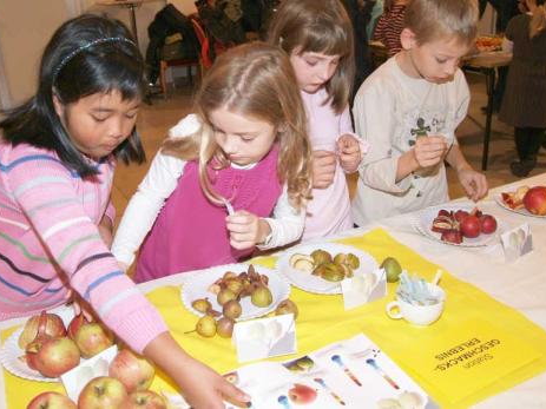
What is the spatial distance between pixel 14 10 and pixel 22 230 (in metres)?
6.22

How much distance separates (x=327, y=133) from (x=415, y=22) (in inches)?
18.5

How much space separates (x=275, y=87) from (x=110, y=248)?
2.15 feet

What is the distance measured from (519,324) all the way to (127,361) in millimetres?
918

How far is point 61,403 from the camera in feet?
3.46

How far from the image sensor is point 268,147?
1535 millimetres

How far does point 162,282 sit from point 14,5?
6304 millimetres

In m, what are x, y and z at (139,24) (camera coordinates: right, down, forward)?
(-1.79, -2.42, 7.57)

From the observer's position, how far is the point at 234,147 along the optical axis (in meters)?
1.46

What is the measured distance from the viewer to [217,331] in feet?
4.42

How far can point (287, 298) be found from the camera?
145 centimetres

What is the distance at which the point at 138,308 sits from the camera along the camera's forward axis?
111cm

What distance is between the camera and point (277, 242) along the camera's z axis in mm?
1662

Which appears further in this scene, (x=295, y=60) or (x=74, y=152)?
(x=295, y=60)

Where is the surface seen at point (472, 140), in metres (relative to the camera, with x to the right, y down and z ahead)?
(1.93, -0.62, 5.58)

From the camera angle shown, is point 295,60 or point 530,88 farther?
point 530,88

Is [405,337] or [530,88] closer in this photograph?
[405,337]

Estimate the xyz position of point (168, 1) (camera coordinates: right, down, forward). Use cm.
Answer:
(-142, -274, 763)

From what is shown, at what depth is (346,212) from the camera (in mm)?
2035

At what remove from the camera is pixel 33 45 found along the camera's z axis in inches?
272

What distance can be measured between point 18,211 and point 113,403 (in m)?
0.61

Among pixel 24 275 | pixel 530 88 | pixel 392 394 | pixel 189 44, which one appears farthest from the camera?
pixel 189 44

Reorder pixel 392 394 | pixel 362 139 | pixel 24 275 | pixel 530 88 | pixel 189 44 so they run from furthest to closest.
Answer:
pixel 189 44 → pixel 530 88 → pixel 362 139 → pixel 24 275 → pixel 392 394
